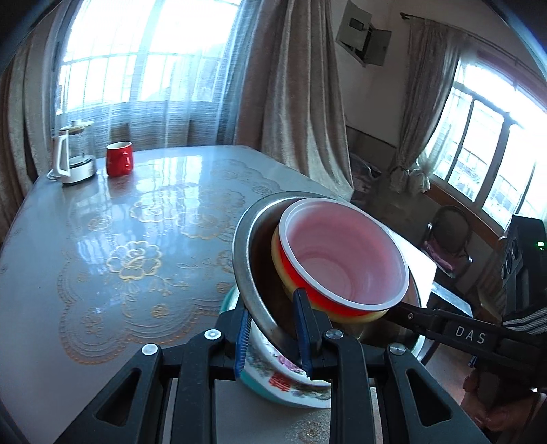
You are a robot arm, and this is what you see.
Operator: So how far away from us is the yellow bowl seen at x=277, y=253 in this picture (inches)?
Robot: That's 5.5 inches.
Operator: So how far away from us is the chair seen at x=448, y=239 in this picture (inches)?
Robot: That's 56.1 inches.
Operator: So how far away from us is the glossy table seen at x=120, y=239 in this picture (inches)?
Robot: That's 11.4 inches.
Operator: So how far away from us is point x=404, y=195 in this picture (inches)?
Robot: That's 71.2 inches.
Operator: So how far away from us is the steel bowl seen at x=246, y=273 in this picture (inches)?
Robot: That's 4.6 inches.
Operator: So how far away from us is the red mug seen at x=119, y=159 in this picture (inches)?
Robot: That's 16.5 inches.
